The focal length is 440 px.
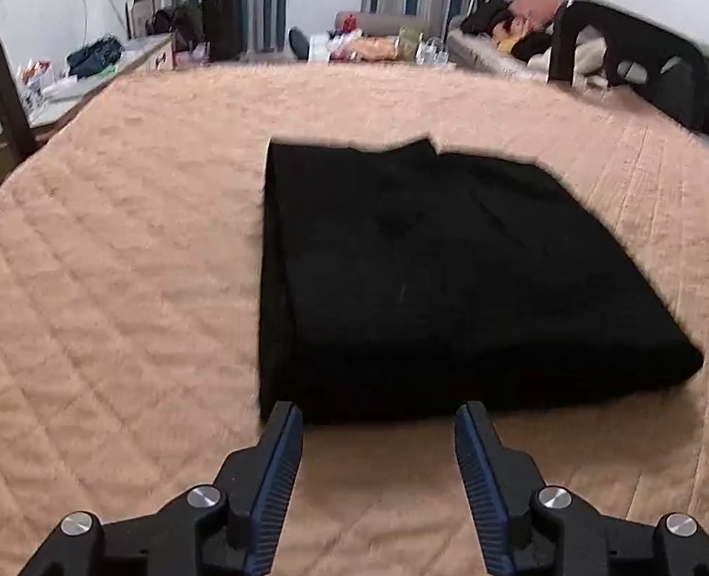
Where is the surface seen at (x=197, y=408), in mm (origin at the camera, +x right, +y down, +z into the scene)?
(-64, 49, 167)

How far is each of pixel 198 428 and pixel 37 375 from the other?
0.091 metres

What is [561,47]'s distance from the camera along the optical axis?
1.954ft

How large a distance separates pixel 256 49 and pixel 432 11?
1714 millimetres

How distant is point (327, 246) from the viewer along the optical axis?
0.662ft

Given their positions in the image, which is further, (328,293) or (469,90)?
(469,90)

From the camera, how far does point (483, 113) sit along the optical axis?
45.5 centimetres

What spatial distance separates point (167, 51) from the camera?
242.1 centimetres

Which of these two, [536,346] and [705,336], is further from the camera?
[705,336]

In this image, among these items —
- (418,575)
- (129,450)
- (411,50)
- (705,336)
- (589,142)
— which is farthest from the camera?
(411,50)

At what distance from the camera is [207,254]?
0.241 meters

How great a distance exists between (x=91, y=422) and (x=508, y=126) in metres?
0.453

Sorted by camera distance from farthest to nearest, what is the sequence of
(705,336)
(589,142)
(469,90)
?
(469,90) → (589,142) → (705,336)

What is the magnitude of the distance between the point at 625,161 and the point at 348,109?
310mm

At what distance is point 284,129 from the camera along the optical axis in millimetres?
378

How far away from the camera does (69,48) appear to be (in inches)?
67.33

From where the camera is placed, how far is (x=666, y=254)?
27.6 centimetres

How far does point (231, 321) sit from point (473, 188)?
159mm

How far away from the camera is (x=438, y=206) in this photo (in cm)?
23.3

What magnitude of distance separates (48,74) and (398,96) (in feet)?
5.581

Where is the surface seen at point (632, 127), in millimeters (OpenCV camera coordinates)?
(398, -236, 517)

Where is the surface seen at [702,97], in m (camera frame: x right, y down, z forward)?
(0.710, -0.401, 0.636)

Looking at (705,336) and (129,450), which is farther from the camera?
(705,336)
